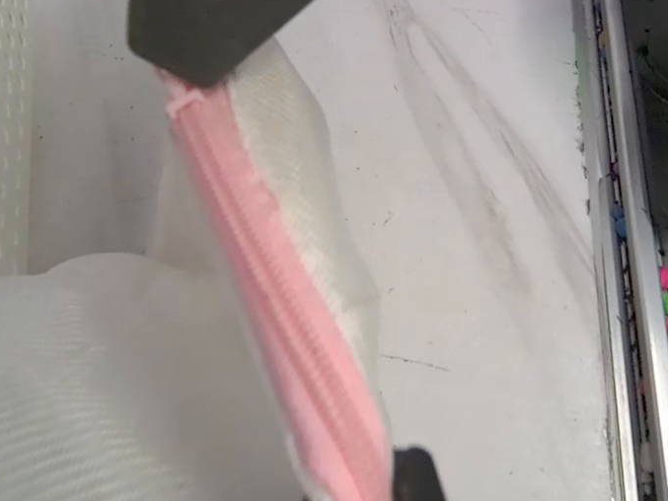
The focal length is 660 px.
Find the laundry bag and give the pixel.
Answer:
(68, 451)

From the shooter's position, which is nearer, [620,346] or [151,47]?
[151,47]

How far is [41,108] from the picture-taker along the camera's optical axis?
38.2cm

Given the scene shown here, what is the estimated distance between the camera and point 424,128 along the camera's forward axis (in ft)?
1.209

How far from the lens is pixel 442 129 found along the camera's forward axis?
0.368m

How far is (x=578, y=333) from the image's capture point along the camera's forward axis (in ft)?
1.052

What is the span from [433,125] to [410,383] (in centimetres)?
13.4

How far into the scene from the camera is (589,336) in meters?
0.320

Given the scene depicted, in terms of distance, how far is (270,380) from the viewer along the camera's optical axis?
3.59 inches

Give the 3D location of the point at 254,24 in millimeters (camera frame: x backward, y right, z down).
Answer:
(-102, -13, -34)

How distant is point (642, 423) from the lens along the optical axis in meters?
0.308

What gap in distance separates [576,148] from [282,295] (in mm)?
309

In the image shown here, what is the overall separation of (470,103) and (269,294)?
1.006 ft

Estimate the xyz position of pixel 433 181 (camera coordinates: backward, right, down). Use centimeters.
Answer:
(-35.5, 5.4, -3.6)

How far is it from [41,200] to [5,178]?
0.115ft

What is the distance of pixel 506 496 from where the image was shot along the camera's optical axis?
0.969ft
